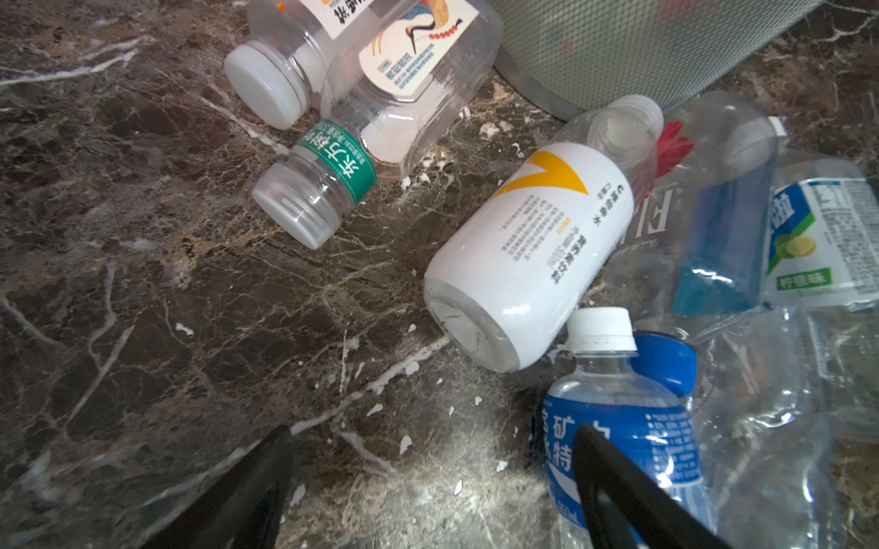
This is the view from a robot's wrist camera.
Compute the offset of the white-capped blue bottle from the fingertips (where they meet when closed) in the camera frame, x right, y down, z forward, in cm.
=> [8.0, 0.8, 3.6]
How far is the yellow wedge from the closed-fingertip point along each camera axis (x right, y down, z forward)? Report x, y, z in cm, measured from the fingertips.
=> [6.2, -9.2, 5.4]
